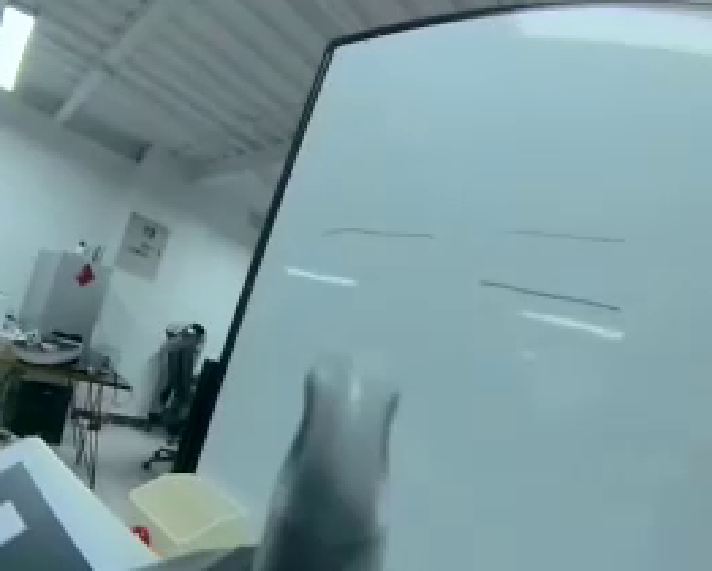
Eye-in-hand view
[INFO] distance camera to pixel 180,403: 2.96 metres
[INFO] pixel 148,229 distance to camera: 3.82 metres
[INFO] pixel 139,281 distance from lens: 3.75 metres
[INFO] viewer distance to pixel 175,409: 2.96 metres
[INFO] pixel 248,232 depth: 4.64 metres
